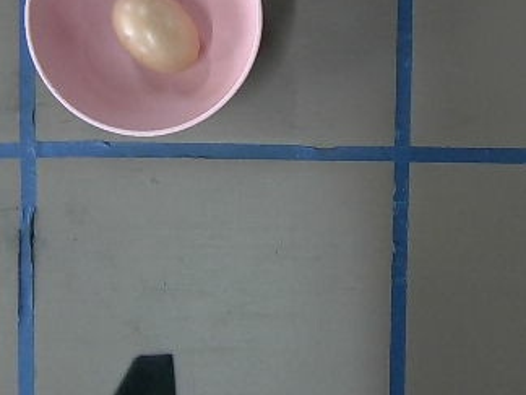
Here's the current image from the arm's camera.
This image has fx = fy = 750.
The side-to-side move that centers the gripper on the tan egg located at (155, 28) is 5.0 inches left.
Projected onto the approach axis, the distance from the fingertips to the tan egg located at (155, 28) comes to 12.0 inches.
